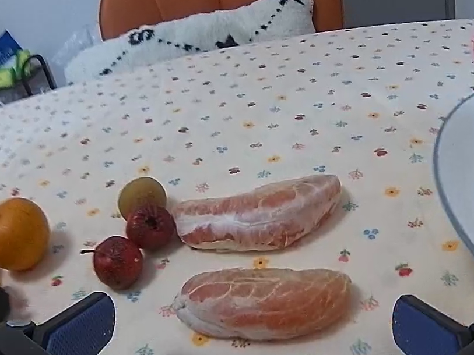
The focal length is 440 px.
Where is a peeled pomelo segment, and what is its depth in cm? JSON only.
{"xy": [253, 304], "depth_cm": 15.7}
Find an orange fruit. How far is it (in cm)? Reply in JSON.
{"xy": [17, 233], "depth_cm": 21.2}
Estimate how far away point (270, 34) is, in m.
0.74
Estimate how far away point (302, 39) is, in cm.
45.1
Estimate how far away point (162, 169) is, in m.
0.29
